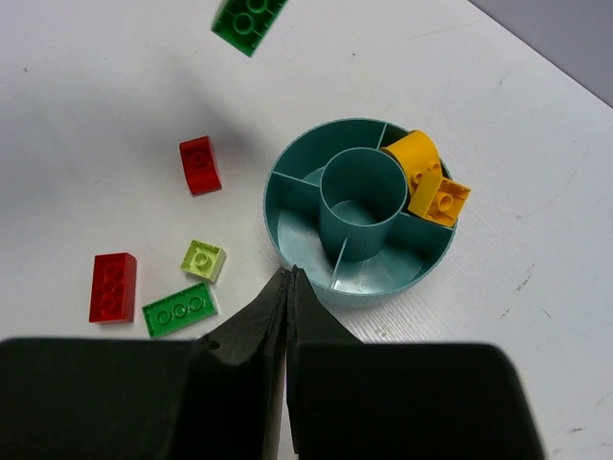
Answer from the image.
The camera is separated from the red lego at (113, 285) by 34.9 cm.
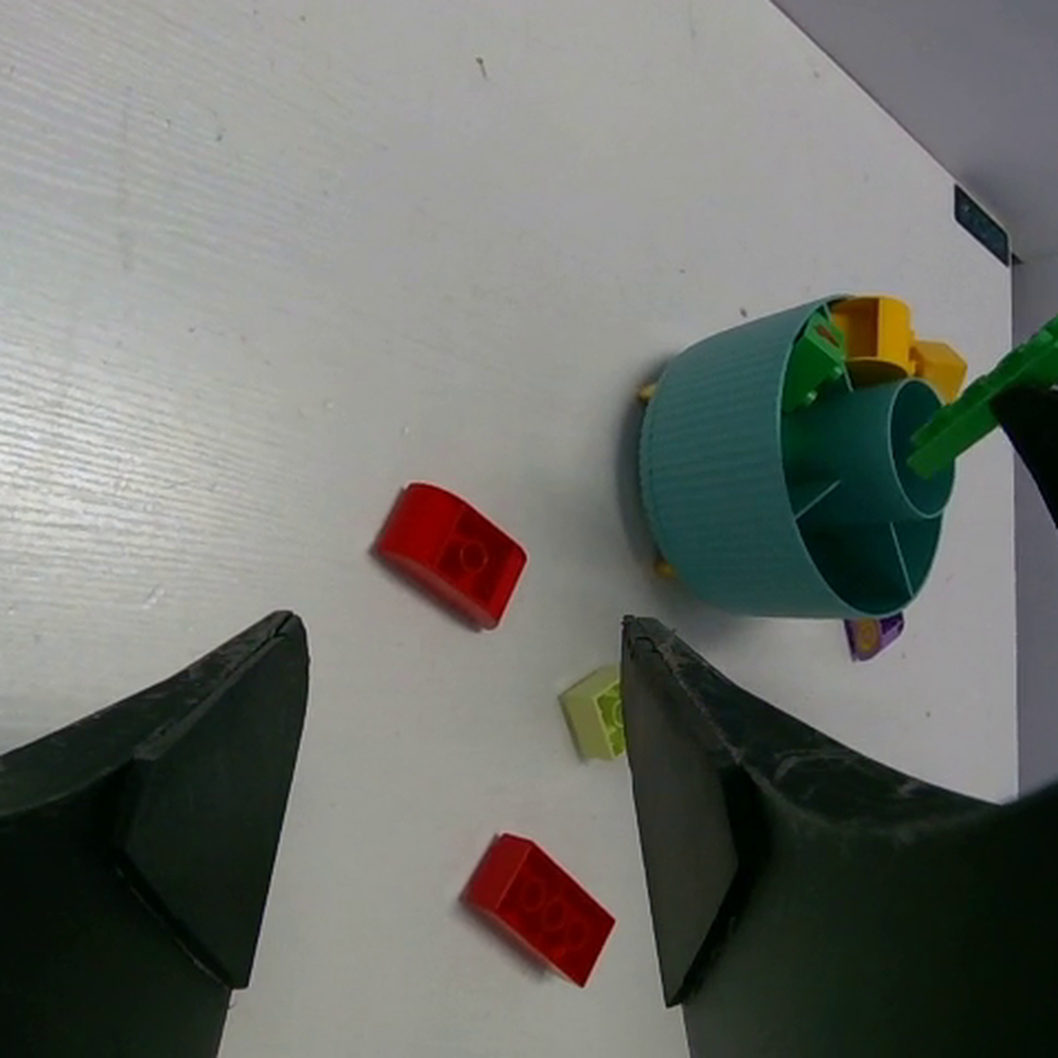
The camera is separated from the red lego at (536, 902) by 34.9 cm.
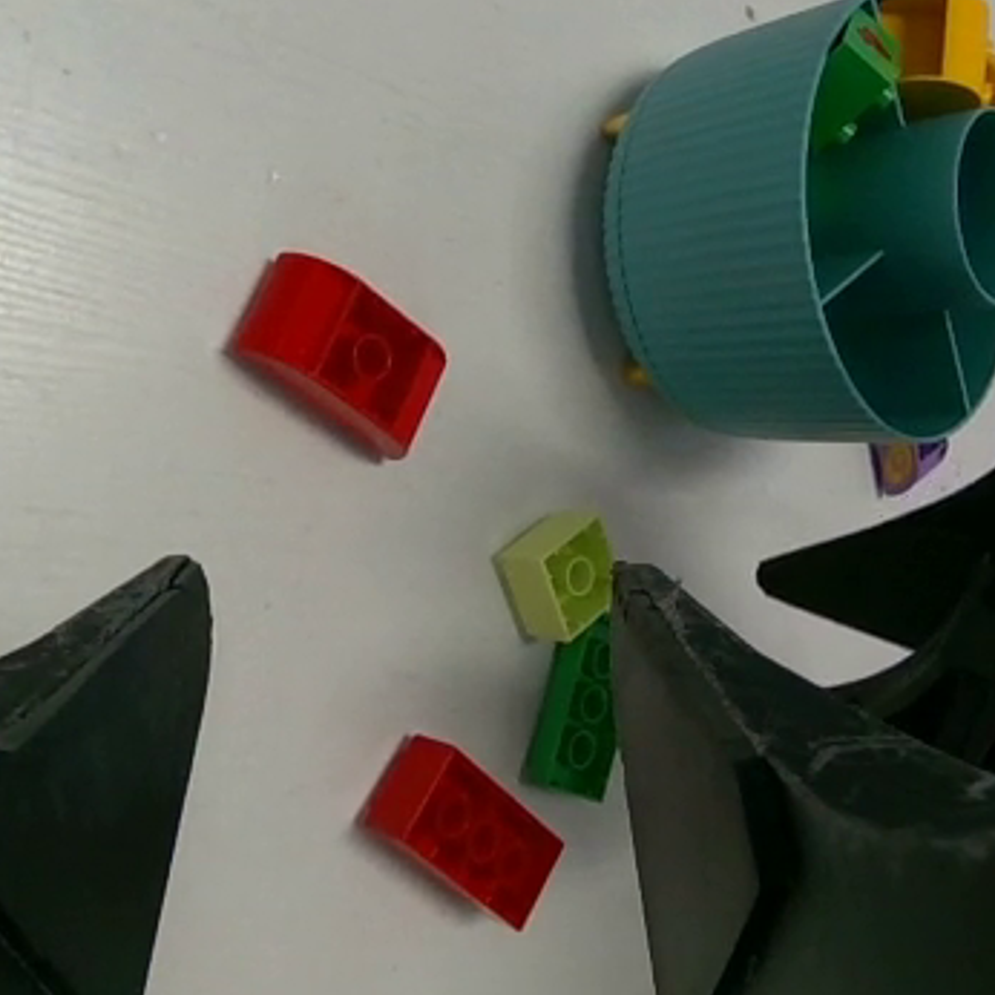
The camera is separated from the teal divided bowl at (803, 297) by 32.8 cm.
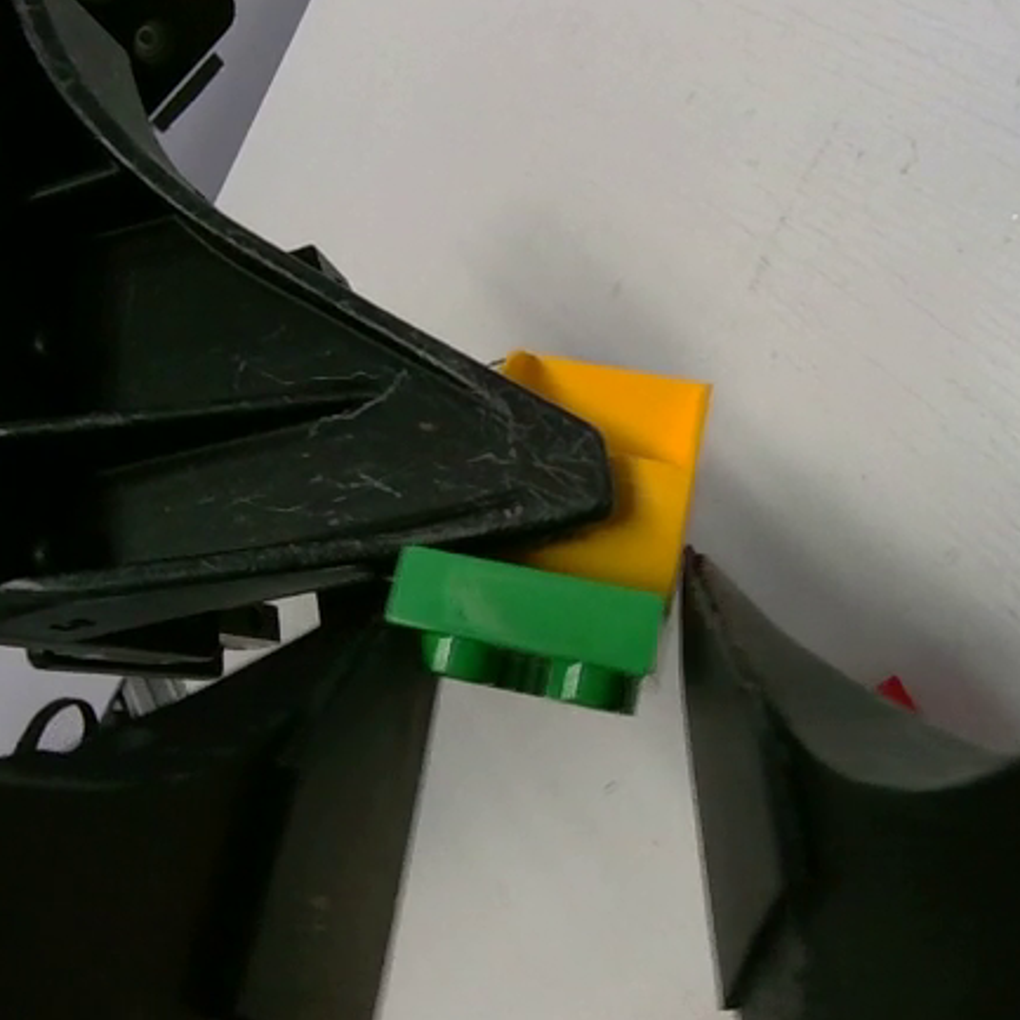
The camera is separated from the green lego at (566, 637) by 10.9 cm.
